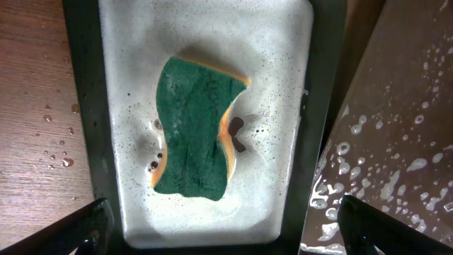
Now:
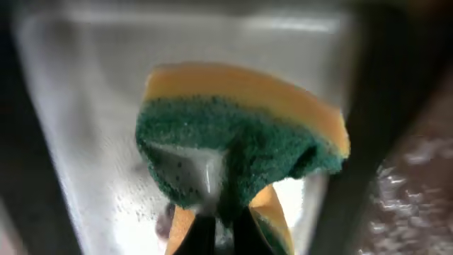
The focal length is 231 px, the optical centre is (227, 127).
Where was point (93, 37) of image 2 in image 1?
[139, 49]
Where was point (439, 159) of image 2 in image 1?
[371, 133]
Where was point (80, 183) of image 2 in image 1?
[119, 150]
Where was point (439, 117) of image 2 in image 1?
[364, 101]
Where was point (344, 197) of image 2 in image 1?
[307, 162]
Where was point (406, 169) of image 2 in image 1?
[350, 140]
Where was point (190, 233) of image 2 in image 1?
on the gripper
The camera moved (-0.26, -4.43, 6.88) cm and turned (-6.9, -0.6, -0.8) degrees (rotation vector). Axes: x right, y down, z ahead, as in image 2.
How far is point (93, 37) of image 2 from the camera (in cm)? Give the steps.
In image 1: (139, 49)
Lens distortion: small
Corrected for the turn = (139, 49) rotated by (6.9, 0.6, 0.8) degrees = (139, 16)
Disparity in x = 139 − 93 = 46 px
Pixels from centre = 139 − 227 = -88 px
Depth = (focal length × move right − pixels from centre × move ahead) / disparity = (231 × (-0.26) − (-88) × 6.88) / 46 = (-60.06 − (-605.44)) / 46 = 545.38 / 46 = 11.9 cm
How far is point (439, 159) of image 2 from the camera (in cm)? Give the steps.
In image 1: (371, 133)
Lens distortion: small
Corrected for the turn = (371, 133) rotated by (6.9, 0.6, 0.8) degrees = (375, 107)
Disparity in x = 375 − 439 = -64 px
Pixels from centre = 375 − 227 = 148 px
Depth = (focal length × move right − pixels from centre × move ahead) / disparity = (231 × (-0.26) − 148 × 6.88) / (-64) = (-60.06 − 1018.24) / (-64) = -1078.3 / (-64) = 16.8 cm
